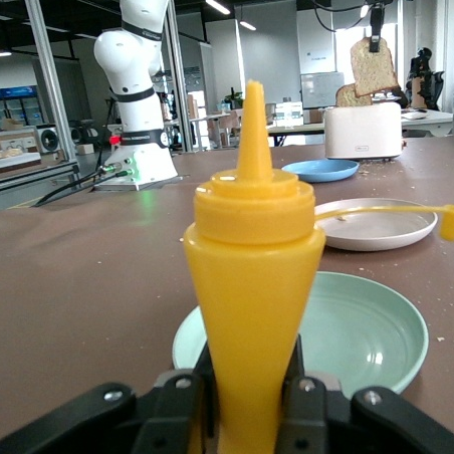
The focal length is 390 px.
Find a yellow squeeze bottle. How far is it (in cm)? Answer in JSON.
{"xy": [254, 243], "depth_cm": 10.1}
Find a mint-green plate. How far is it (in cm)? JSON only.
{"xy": [364, 333], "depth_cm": 32.8}
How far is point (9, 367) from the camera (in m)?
0.332
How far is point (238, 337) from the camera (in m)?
0.112
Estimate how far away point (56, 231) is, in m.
0.719
